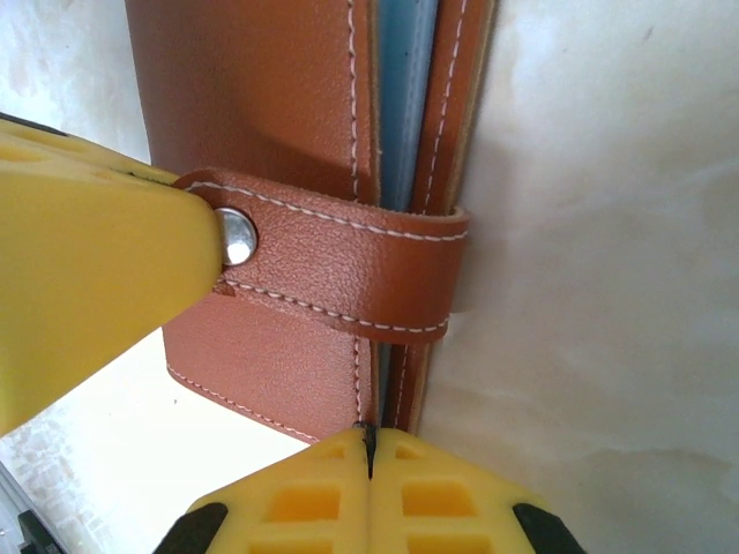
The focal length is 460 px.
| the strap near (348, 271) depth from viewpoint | 0.069m. |
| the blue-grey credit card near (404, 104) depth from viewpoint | 0.073m. |
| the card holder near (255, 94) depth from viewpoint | 0.079m. |
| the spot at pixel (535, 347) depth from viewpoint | 0.077m. |
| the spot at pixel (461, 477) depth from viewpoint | 0.071m. |
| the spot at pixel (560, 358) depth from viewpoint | 0.075m. |
